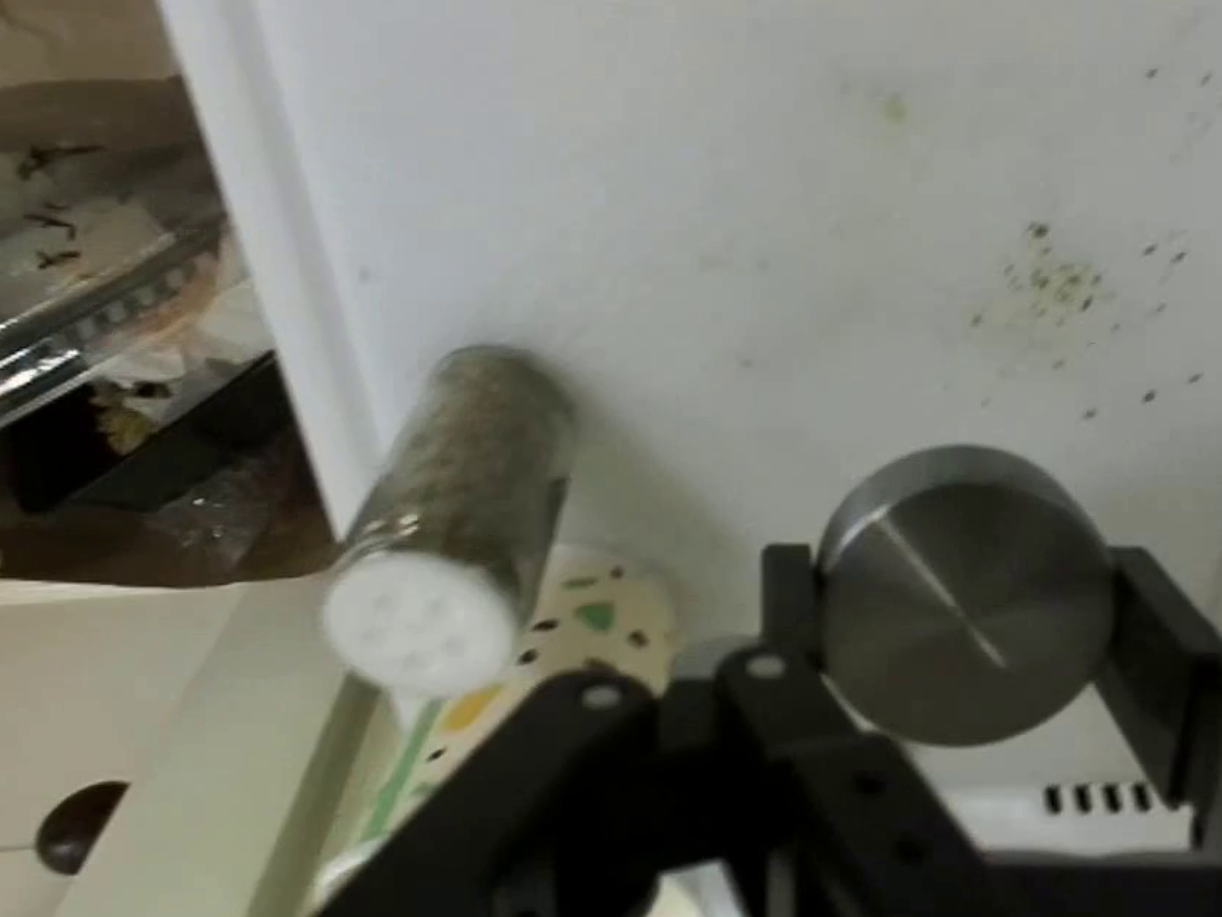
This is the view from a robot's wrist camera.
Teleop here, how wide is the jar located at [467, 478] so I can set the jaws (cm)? Just about 4.1cm.
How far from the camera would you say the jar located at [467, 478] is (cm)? Looks like 23.4cm.
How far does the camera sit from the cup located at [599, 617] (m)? Estimated at 0.296m.
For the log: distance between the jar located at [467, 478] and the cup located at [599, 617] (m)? My estimate is 0.074m.
